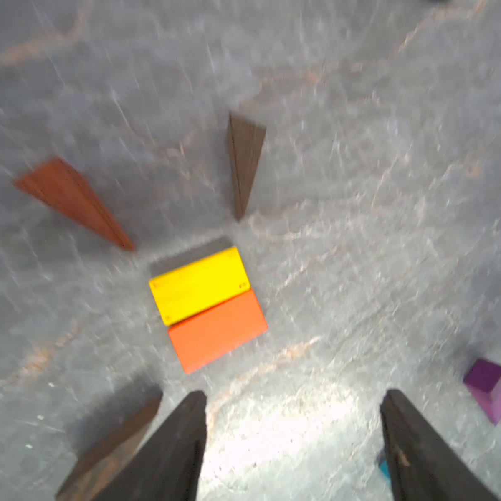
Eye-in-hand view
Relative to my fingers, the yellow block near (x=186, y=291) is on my left.
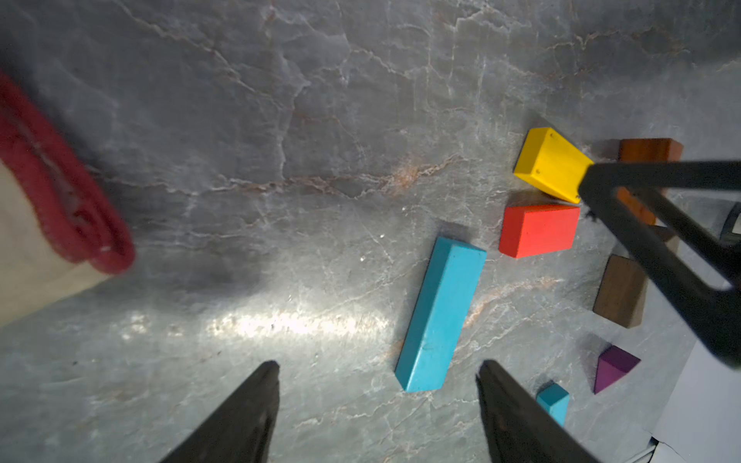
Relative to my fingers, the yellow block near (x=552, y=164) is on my right.
